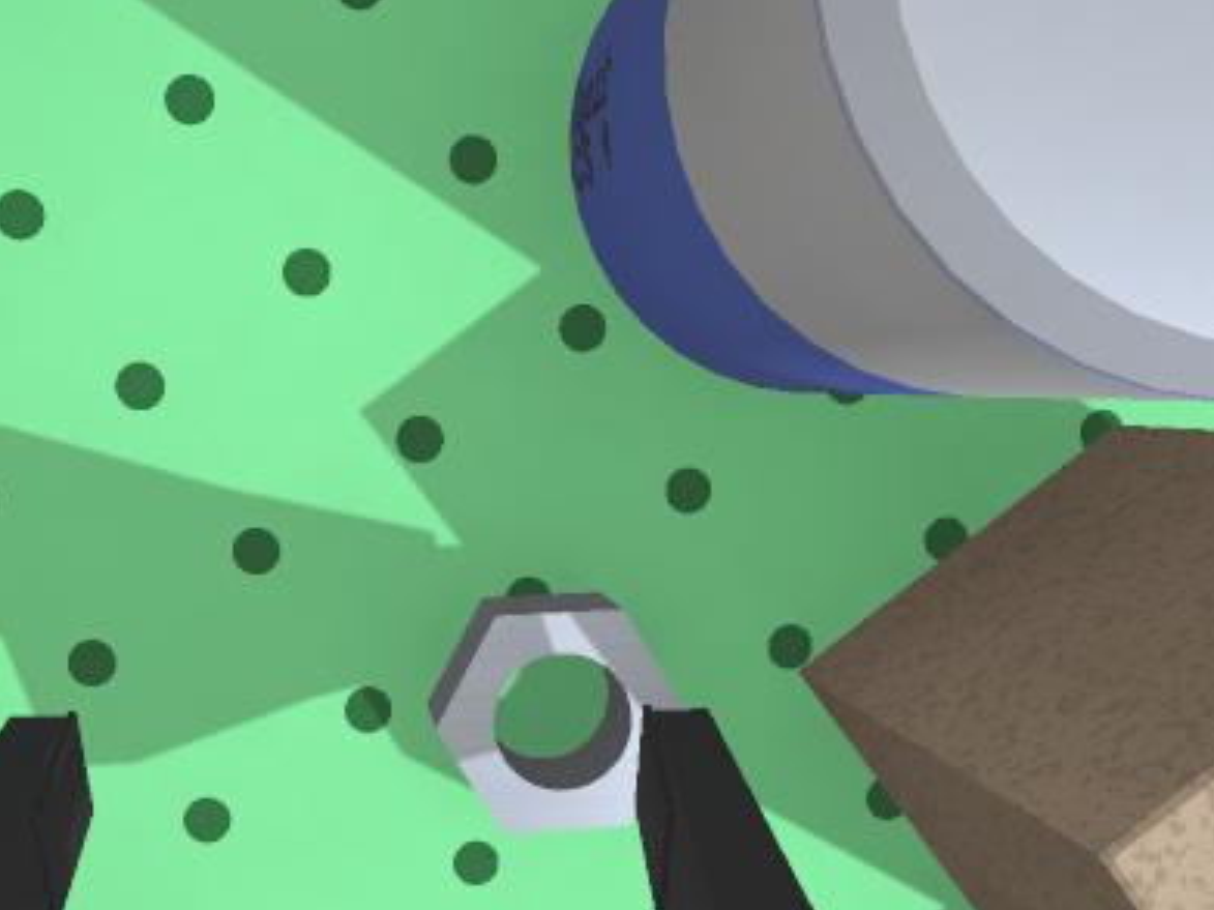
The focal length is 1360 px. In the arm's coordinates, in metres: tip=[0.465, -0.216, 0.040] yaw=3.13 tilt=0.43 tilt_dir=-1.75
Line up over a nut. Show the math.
Nut: pixel (582, 771)
Where the gripper would land: (356, 701)
Offset right in the image ≈ 0.034 m
Offset up in the image ≈ -0.010 m
Image right, in the arm's axes = (cos(yaw), sin(yaw)) = (cos(3.13), sin(3.13)) = (-1.000, 0.012)
Image up, in the arm's axes = (-sin(yaw), cos(yaw)) = (-0.012, -1.000)
Move = offset right * image right + offset up * image up = 0.034 * (-1.000, 0.012) + (-0.010) * (-0.012, -1.000) = (-0.034, 0.010) m
Target = tip + move = (0.465, -0.216) + (-0.034, 0.010) = (0.431, -0.206) m
Distance to move = sqrt((-0.034)^2 + 0.010^2) = 0.035 m
Lined up already (within 0.02 m)? 0.035 >= 0.02, so no
